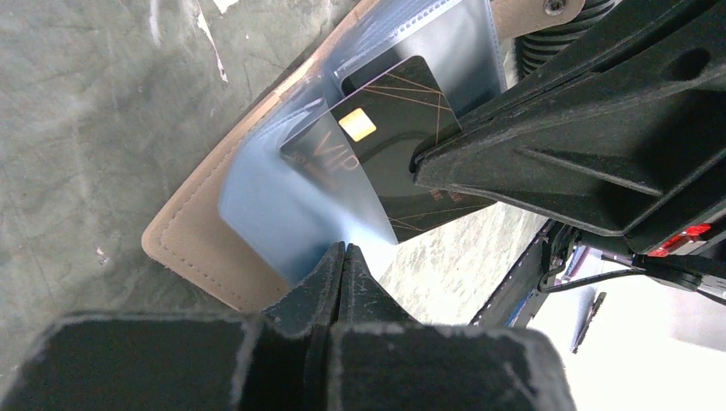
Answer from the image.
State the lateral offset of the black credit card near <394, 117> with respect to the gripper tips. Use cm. right: 1.7 cm
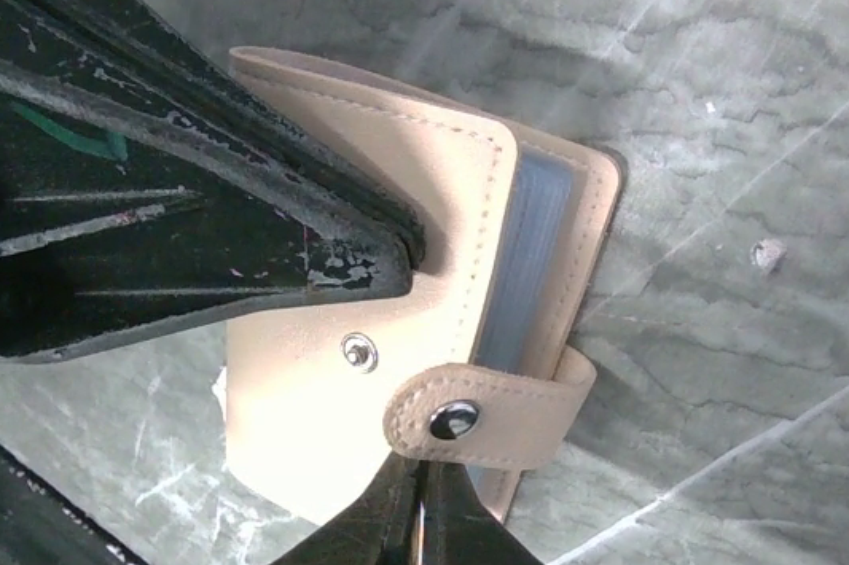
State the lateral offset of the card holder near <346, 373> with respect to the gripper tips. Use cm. left: 1.7 cm
